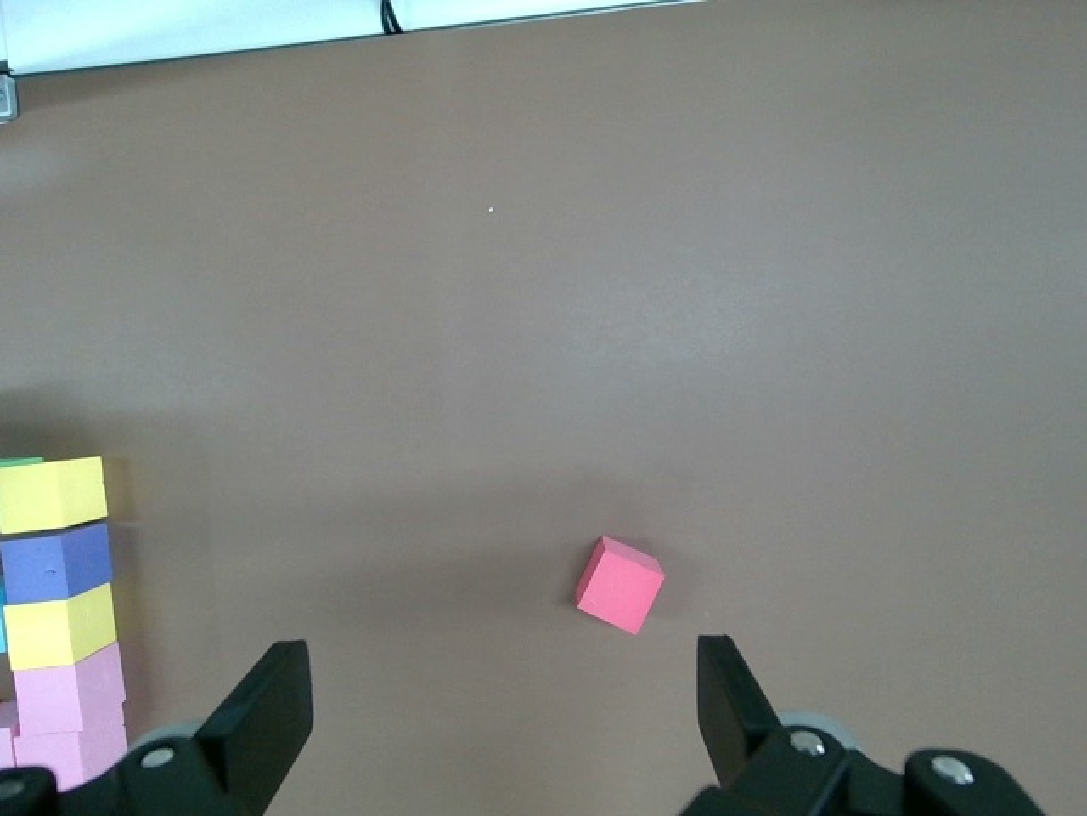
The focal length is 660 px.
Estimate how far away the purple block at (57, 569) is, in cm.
61.1
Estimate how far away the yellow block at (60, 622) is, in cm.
61.9
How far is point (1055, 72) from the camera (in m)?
0.608
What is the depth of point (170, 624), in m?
0.669
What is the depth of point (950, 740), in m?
0.635
